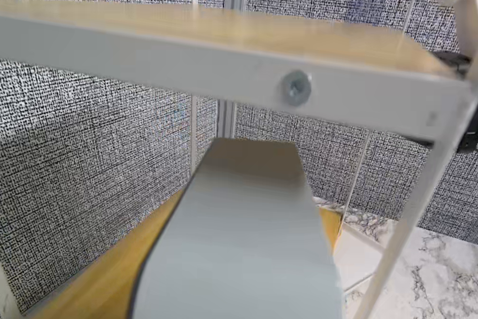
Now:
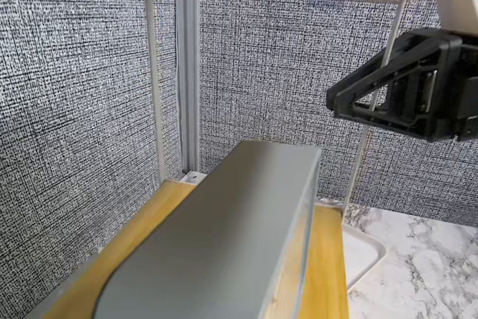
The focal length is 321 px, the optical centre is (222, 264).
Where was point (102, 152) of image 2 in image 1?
[146, 146]
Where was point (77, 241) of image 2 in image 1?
[117, 221]
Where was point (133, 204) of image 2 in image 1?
[168, 194]
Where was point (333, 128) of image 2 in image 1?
[360, 140]
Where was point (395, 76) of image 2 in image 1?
moved
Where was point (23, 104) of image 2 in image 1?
[86, 102]
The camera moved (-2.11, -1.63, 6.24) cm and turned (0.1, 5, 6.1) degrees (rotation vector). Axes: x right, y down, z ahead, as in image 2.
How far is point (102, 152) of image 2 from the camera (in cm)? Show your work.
Same point in image 1: (146, 146)
Lens distortion: small, but non-square pixels can throw off triangulation
Estimated depth: about 53.5 cm
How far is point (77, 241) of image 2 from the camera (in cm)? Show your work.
Same point in image 1: (117, 221)
Lens distortion: small
Without the rotation = (117, 221) rotated by (-0.1, -5, -6.1) degrees = (81, 233)
Disparity in y = 233 - 241 = -8 px, too small to triangulate
Estimated depth: about 52.1 cm
